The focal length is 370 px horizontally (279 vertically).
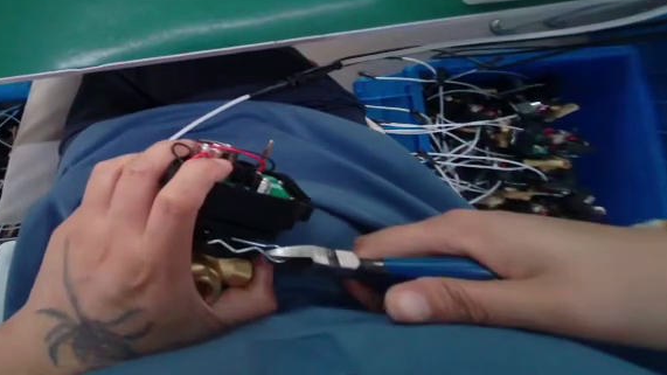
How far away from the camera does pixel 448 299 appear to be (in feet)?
0.590

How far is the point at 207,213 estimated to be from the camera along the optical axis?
168mm

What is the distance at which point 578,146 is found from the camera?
3.026ft

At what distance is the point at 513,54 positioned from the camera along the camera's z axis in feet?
2.608

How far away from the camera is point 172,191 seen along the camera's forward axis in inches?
5.41

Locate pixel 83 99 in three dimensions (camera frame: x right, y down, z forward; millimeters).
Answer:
(-246, -110, 320)

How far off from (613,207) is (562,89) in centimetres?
34.8

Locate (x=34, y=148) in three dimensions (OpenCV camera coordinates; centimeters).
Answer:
(-35.2, -4.4, 37.1)

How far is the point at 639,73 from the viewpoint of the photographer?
0.963 meters

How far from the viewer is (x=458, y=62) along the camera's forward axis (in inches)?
31.86

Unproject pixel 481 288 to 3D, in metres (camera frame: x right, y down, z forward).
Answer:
(0.046, 0.044, 0.184)

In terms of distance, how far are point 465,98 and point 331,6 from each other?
0.754 meters

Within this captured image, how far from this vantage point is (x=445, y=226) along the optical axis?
0.661 ft

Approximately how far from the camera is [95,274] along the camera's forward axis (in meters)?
0.141
